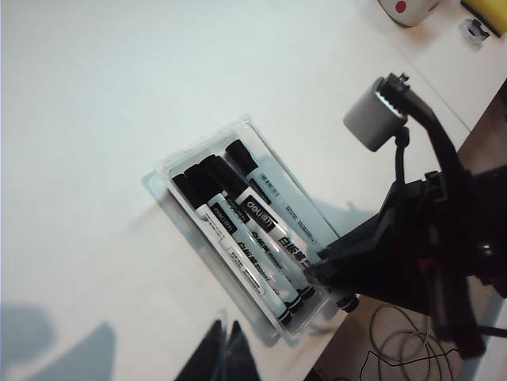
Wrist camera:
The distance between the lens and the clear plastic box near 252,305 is 283 mm.
